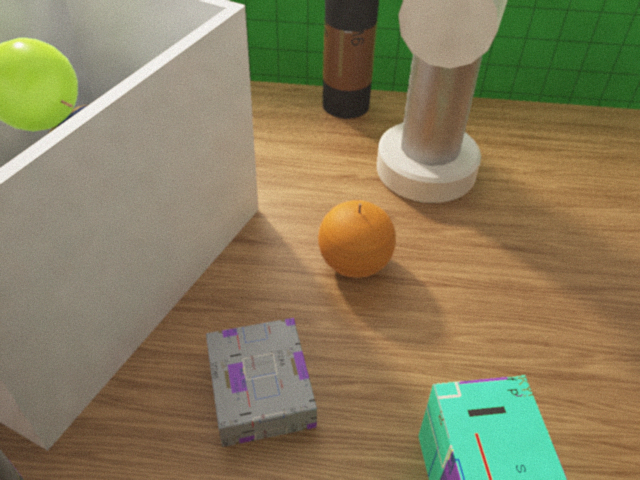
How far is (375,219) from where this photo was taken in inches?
21.50

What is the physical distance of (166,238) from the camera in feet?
1.656

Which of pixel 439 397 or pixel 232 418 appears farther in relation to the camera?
pixel 232 418

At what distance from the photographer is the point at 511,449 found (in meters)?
0.386

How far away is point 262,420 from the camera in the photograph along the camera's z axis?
448 mm

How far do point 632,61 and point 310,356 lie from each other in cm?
74.4

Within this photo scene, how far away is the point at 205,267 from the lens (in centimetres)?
58.4

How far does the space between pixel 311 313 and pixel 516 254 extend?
8.47 inches

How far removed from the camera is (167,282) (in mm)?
531

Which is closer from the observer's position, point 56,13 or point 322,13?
point 56,13

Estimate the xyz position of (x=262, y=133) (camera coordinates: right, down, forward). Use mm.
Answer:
(-69, -128, 739)

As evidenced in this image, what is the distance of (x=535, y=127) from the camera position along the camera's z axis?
0.759 metres

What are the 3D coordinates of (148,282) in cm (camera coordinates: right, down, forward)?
(-14.0, 3.5, 50.3)

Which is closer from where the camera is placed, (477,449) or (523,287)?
(477,449)

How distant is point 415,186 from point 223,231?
204mm

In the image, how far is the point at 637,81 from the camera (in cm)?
96.7

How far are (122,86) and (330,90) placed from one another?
0.378 m
